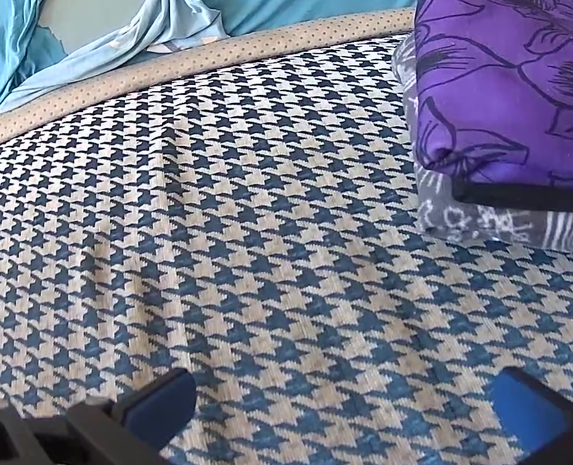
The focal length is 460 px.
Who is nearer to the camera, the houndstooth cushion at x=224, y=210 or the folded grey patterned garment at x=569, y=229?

folded grey patterned garment

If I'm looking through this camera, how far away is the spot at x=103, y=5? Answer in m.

0.428

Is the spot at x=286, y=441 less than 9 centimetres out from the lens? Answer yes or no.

no

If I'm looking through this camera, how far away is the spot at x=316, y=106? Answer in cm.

39.3

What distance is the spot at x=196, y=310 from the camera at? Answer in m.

0.278

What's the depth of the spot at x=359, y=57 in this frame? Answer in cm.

44.7

